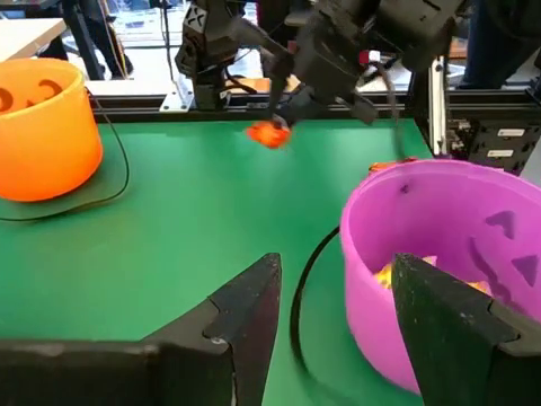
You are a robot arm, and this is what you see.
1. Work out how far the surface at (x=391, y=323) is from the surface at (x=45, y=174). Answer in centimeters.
43.7
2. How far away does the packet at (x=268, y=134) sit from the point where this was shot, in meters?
0.429
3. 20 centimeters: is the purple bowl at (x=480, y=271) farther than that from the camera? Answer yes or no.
Yes
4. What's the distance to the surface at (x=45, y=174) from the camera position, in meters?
0.459
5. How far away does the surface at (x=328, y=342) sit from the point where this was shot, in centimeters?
33.4
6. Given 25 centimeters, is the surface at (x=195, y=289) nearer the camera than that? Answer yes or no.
No
